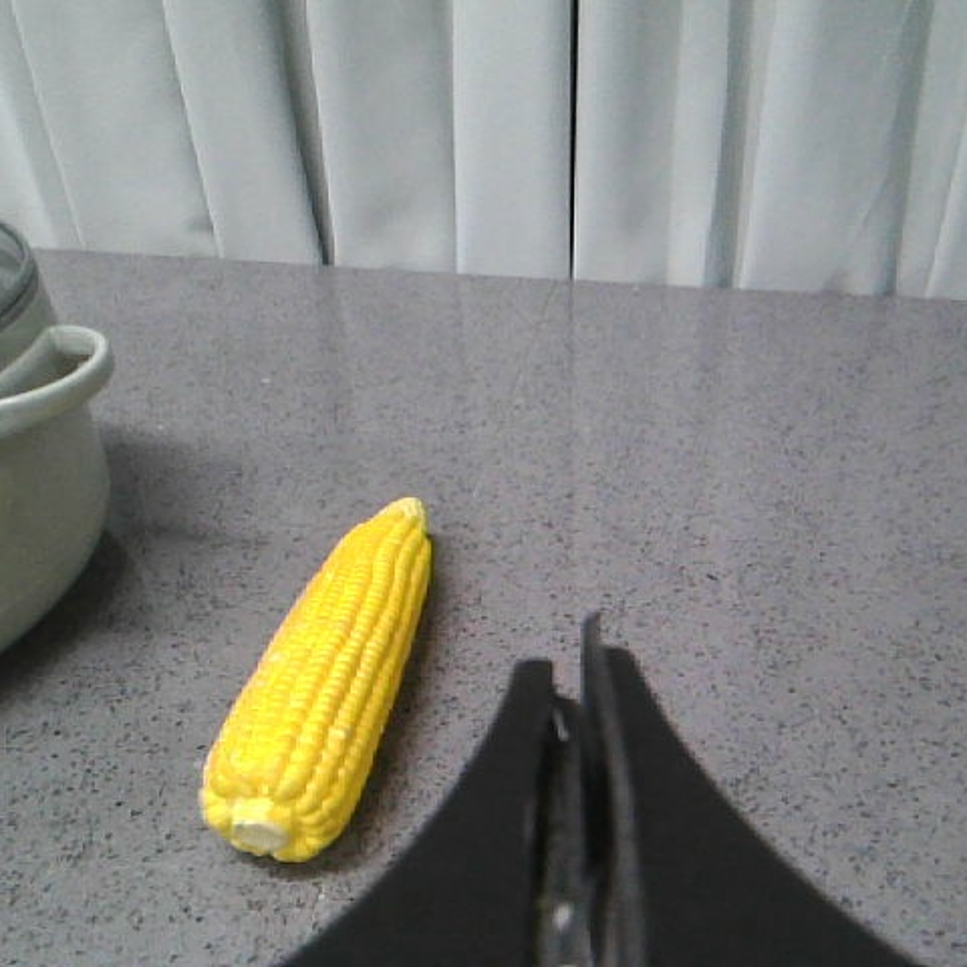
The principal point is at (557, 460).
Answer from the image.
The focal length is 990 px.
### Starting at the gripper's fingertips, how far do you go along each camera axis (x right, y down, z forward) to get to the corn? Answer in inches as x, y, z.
(-3.4, 2.5, 7.6)

